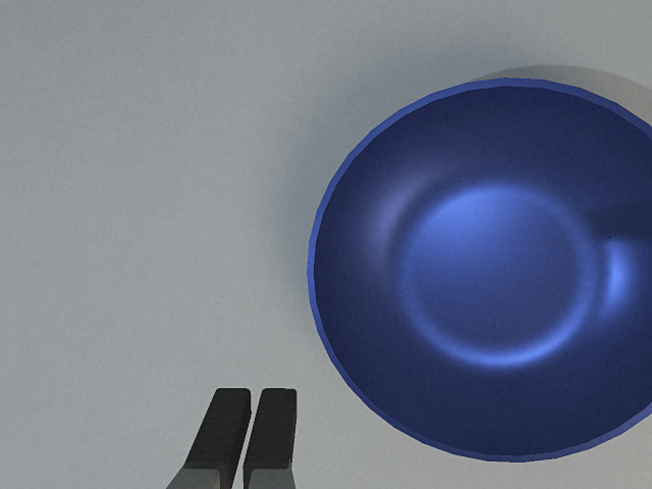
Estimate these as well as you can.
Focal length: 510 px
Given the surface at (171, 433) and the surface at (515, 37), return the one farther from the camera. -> the surface at (171, 433)
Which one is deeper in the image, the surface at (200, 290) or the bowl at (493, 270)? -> Looks like the surface at (200, 290).
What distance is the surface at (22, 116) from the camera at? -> Somewhere near 27.4 centimeters.
